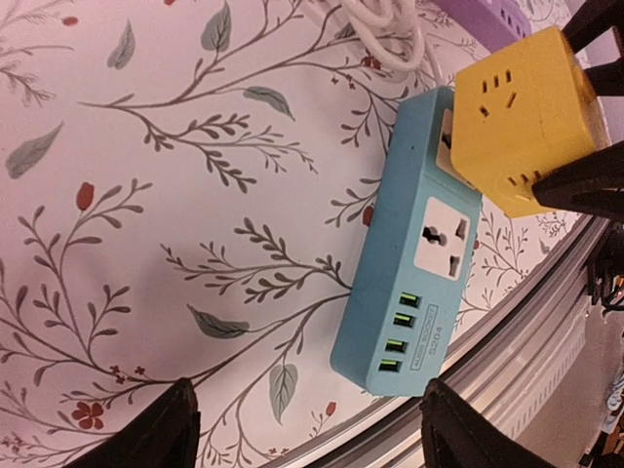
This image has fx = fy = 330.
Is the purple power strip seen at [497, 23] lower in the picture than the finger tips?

No.

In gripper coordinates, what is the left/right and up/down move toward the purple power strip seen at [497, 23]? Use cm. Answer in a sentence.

To center the purple power strip seen at [497, 23] on the tool axis, the gripper moves 14.3cm right and 14.8cm up.

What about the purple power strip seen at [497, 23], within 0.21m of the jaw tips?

no

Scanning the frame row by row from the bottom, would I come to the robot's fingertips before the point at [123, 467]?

No.

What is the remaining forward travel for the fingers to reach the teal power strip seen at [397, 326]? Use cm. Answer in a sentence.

The gripper's remaining advance to be level with the teal power strip seen at [397, 326] is 4.6cm.

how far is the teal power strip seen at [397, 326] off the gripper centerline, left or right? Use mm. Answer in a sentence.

The off-center distance of the teal power strip seen at [397, 326] from the gripper centerline is 38mm right.

